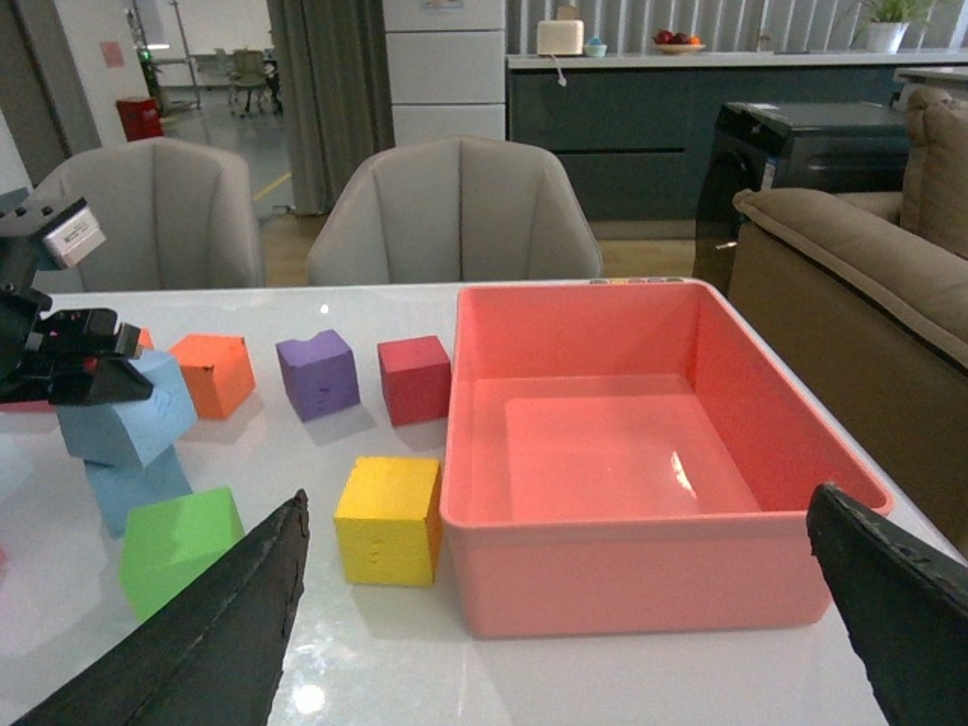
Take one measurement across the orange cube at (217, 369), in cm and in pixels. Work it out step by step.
True size ≈ 8.1 cm
Opposite edges: (202, 335), (235, 409)
Size in pixels = √((235 - 202)² + (409 - 335)²) = 81 px
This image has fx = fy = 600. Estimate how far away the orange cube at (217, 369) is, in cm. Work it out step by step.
Distance = focal length · true size / size in pixels = 600 · 8.1 / 81 = 60.0 cm
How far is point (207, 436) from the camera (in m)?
0.565
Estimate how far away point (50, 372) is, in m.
0.352
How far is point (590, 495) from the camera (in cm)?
48.5
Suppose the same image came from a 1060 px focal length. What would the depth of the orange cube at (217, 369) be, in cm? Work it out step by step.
Distance = focal length · true size / size in pixels = 1060 · 8.1 / 81 = 106.0 cm
